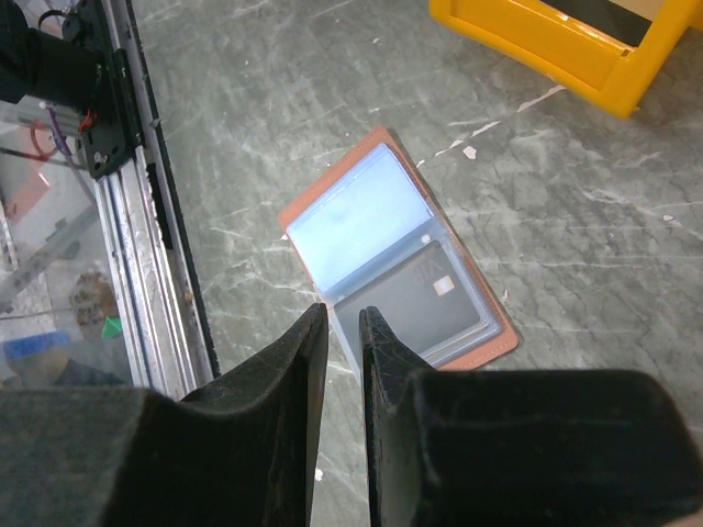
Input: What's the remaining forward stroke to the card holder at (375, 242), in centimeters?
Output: Around 10.3 centimeters to go.
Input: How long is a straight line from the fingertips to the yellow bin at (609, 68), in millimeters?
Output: About 150 millimeters.
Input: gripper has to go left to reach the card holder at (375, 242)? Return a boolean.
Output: False
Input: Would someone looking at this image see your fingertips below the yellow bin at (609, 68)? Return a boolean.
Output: True.
